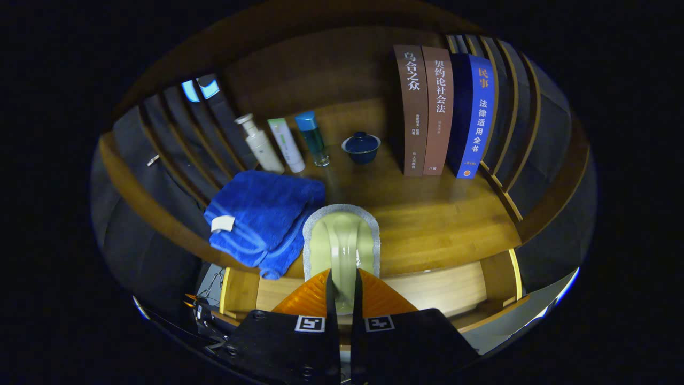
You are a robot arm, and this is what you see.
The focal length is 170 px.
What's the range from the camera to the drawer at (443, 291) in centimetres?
23.7 cm
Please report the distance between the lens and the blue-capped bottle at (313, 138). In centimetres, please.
30.9 cm
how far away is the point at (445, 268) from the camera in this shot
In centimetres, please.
18.6 cm
